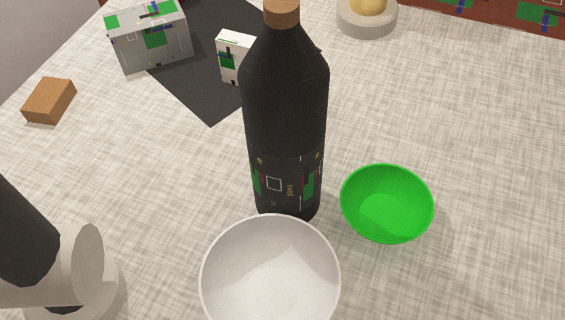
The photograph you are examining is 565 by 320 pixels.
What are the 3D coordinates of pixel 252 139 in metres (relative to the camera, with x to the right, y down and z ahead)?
(-0.031, -0.021, 0.476)

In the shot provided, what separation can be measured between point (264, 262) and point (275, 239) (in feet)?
0.104

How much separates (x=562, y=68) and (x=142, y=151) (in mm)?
683

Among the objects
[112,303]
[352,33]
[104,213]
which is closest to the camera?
[112,303]

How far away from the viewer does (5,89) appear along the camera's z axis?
1.038m

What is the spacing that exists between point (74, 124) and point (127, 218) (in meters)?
0.201

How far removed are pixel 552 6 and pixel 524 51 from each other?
1323 millimetres

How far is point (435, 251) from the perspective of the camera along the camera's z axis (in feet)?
1.895

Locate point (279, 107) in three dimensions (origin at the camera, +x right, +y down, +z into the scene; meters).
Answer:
(-0.003, -0.047, 0.412)

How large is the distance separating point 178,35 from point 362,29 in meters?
0.308

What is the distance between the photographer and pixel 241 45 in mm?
678

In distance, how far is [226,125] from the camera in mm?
706

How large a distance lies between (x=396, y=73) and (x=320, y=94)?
38.2 centimetres

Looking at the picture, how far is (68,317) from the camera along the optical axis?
19.93 inches

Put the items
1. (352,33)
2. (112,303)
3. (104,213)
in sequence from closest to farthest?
(112,303) → (104,213) → (352,33)

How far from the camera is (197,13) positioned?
0.867 metres

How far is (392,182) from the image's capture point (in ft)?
2.035

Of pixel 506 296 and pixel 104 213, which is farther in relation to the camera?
pixel 104 213

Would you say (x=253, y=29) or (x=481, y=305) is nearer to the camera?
(x=481, y=305)

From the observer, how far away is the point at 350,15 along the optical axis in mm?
796

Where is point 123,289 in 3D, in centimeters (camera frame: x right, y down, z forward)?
(-18.8, 15.3, 54.7)

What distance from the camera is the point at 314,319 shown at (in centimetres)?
50.9

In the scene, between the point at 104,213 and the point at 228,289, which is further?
the point at 104,213
